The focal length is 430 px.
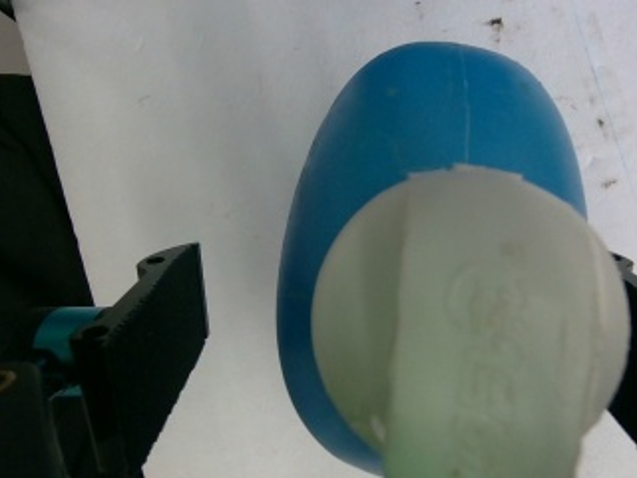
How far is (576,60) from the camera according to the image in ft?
0.729

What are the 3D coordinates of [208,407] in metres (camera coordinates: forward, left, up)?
(0.243, 0.062, -0.094)

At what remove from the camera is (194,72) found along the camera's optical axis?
244 millimetres

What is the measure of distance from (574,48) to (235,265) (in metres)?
0.215

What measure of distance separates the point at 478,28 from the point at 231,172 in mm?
154

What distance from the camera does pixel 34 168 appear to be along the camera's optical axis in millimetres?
294

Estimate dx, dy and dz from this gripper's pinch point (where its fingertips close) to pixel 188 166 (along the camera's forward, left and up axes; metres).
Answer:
(0.132, 0.085, 0.047)

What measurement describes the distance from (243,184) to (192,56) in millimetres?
78

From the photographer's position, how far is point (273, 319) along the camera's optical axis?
0.783ft

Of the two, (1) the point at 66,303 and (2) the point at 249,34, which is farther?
(1) the point at 66,303

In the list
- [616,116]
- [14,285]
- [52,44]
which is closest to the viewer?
[616,116]

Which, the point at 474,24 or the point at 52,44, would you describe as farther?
the point at 52,44

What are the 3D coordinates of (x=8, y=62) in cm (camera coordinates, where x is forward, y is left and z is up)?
(83.9, 59.3, 33.8)

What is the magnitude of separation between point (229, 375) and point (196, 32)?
7.58 inches

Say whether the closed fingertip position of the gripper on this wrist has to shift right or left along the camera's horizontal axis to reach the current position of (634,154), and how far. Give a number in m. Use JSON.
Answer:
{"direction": "right", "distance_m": 0.153}

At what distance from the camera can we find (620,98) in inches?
8.66

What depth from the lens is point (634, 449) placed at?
219mm

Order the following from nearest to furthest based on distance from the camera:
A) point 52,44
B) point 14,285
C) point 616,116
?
point 616,116, point 52,44, point 14,285

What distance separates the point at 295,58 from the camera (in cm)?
23.8

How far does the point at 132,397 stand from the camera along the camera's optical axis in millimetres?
69

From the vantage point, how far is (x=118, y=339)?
66mm

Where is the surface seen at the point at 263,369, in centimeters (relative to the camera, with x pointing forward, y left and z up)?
(23.9, 3.0, -7.2)

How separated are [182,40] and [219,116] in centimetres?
4.9

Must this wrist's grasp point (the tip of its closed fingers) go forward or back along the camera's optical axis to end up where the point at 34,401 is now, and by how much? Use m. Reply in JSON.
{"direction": "back", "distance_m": 0.059}

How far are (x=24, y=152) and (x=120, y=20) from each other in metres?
0.116

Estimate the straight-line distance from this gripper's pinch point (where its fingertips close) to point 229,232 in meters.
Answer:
0.143

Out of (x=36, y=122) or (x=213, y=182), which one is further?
(x=36, y=122)
